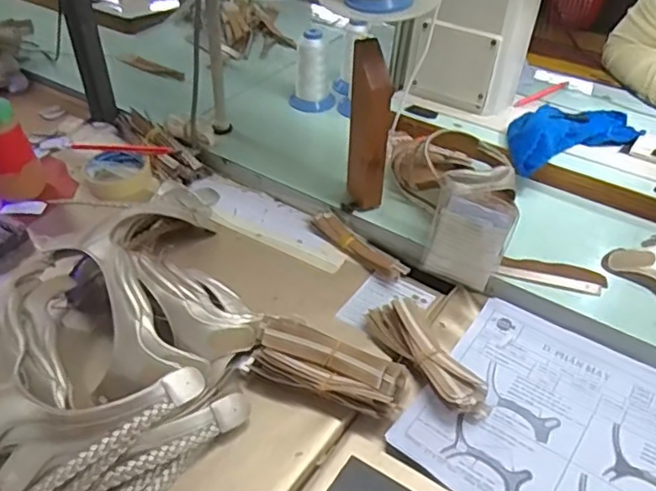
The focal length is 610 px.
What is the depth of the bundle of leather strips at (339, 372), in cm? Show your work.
Opposite edges: (259, 339), (409, 392)
Physical size ≈ 14.7 cm
Size in the image = √((409 - 259)² + (392 - 339)²) = 159 px
Depth = focal length × physical size / size in the image = 610 × 14.7 / 159 = 56.4 cm
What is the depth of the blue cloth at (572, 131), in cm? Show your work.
Opposite edges: (508, 153), (626, 115)
Physical size ≈ 16.6 cm
Size in the image = √((626 - 508)² + (153 - 115)²) = 124 px
Depth = focal length × physical size / size in the image = 610 × 16.6 / 124 = 81.7 cm
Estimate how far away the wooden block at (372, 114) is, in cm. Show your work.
Opposite edges: (374, 38), (366, 211)
Physical size ≈ 19.6 cm
Size in the image = √((374 - 366)² + (211 - 38)²) = 173 px
Depth = focal length × physical size / size in the image = 610 × 19.6 / 173 = 69.1 cm
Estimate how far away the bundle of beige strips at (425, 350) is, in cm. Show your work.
Opposite edges: (374, 308), (490, 409)
Physical size ≈ 14.8 cm
Size in the image = √((490 - 374)² + (409 - 308)²) = 154 px
Depth = focal length × physical size / size in the image = 610 × 14.8 / 154 = 58.6 cm
